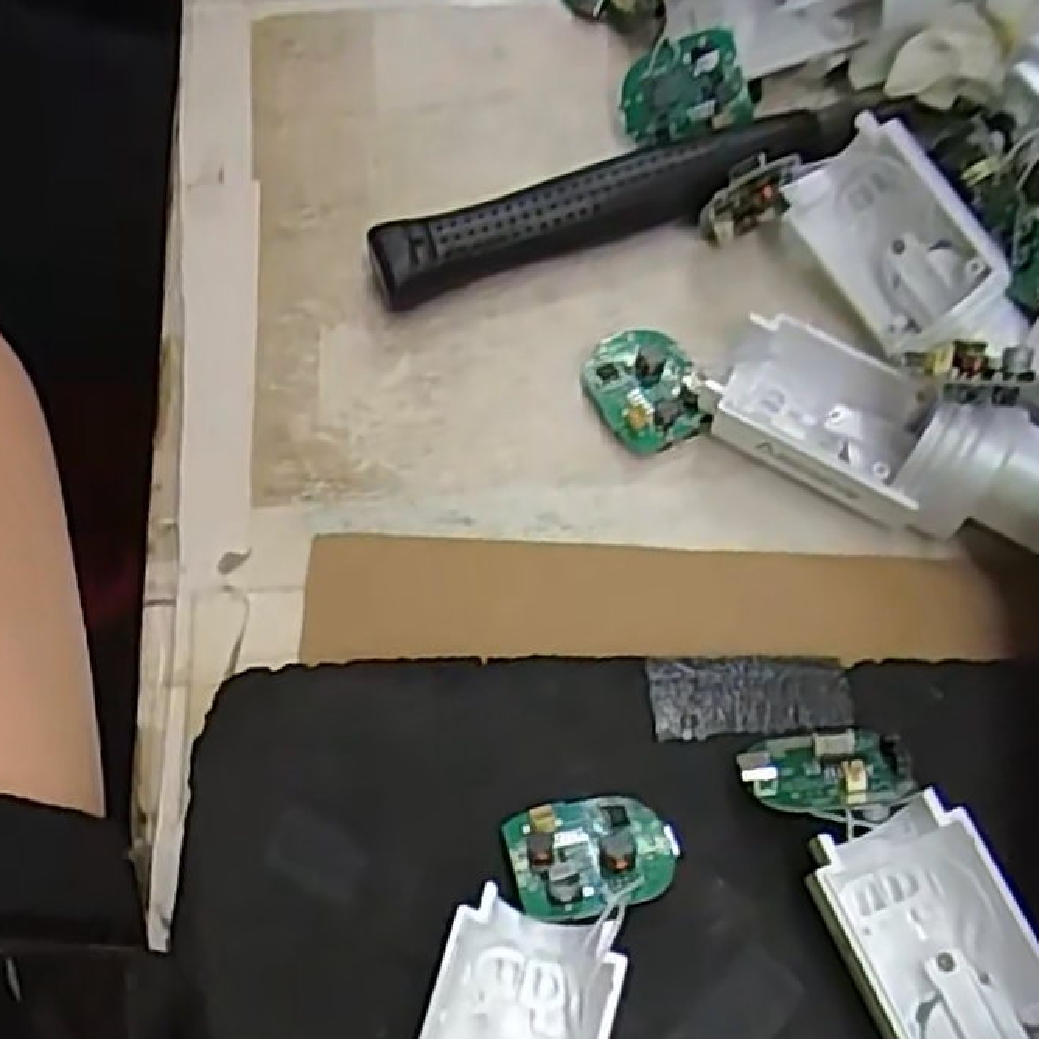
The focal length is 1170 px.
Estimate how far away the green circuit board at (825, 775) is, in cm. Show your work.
Edges: (741, 783), (907, 761)
Actual size ~ 3.6 cm
Size in pixels = sqrt((907 - 741)**2 + (783 - 761)**2) = 167 px
Distance from the camera = focal length * actual size / size in pixels = 1170 * 3.6 / 167 = 25.2 cm
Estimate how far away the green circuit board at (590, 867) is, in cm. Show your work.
Edges: (505, 852), (680, 852)
Actual size ~ 3.7 cm
Size in pixels = 680 - 505 = 175 px
Distance from the camera = focal length * actual size / size in pixels = 1170 * 3.7 / 175 = 24.7 cm
